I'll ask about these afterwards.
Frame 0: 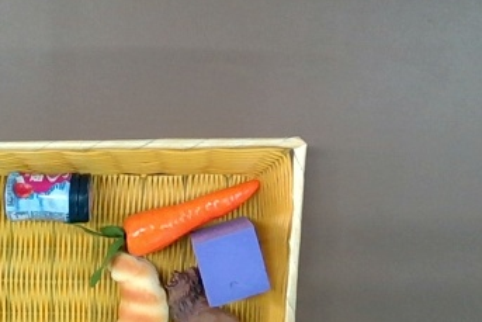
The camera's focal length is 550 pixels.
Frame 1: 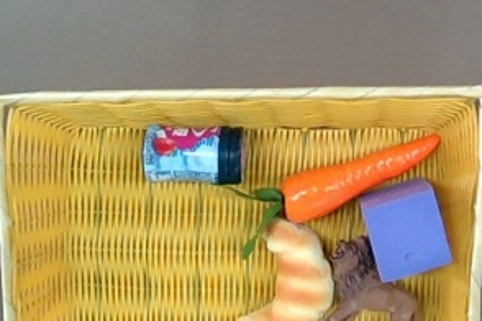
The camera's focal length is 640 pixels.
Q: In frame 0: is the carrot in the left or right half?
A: Left.
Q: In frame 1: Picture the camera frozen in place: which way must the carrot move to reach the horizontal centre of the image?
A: Left.
